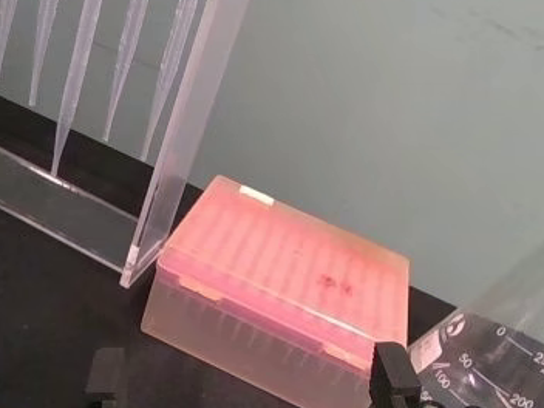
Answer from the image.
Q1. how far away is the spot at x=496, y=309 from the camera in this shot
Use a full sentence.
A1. The range from the camera to the spot at x=496, y=309 is 284 millimeters.

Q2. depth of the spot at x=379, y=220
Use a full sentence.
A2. The distance from the camera to the spot at x=379, y=220 is 740 millimeters.

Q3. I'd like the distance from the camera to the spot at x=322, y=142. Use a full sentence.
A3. Along the camera's viewing axis, the spot at x=322, y=142 is 707 millimeters out.

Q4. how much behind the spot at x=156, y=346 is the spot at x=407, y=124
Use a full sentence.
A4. The spot at x=407, y=124 is more remote from the camera than the spot at x=156, y=346 by 381 millimeters.

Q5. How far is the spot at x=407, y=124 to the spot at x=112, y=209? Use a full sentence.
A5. The estimated distance from the spot at x=112, y=209 to the spot at x=407, y=124 is 410 millimeters.

